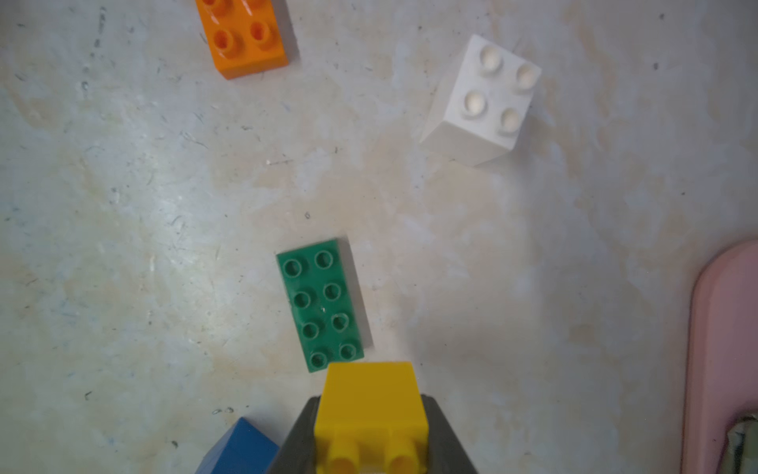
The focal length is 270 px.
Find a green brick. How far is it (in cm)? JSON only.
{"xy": [309, 265], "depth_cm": 13.7}
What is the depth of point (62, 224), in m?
0.133
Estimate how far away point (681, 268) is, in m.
0.166
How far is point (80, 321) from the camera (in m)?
0.141
